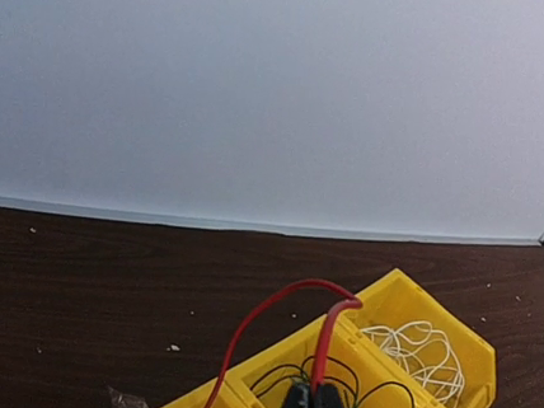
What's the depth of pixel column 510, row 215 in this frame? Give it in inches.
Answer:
28.3 in.
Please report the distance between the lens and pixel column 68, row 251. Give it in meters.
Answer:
0.432 m.
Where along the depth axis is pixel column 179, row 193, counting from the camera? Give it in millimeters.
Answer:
532 mm.
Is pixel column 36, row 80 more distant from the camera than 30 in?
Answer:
Nope.
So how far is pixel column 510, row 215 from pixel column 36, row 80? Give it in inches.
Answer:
30.9 in.
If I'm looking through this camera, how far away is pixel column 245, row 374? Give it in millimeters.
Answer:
296 mm.
